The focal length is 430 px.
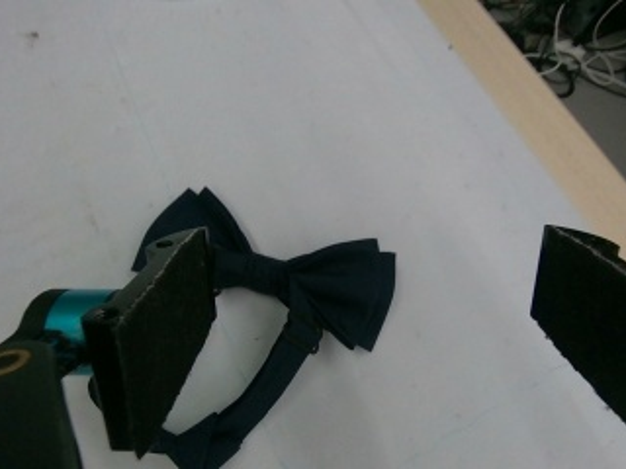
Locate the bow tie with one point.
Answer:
(325, 280)

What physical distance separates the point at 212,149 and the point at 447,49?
17.5 centimetres

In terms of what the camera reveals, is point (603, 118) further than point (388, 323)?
Yes

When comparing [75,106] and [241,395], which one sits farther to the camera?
[75,106]

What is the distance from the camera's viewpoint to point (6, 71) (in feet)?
0.813

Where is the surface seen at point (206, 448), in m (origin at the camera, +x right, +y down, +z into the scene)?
(-0.042, 0.084, 0.168)

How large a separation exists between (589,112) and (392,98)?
118.1 cm

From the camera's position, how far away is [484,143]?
0.841 feet

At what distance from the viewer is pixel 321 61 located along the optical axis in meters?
0.273

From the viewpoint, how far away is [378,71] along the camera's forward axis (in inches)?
10.76

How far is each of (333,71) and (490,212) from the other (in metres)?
0.130

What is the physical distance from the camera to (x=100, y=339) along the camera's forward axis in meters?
0.064

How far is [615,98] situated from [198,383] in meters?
1.433

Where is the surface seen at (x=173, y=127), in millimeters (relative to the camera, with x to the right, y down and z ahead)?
(-79, -60, 242)

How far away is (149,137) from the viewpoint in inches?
9.37

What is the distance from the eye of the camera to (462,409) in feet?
0.630

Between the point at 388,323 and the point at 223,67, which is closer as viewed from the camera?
the point at 388,323

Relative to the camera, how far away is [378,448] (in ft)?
0.600
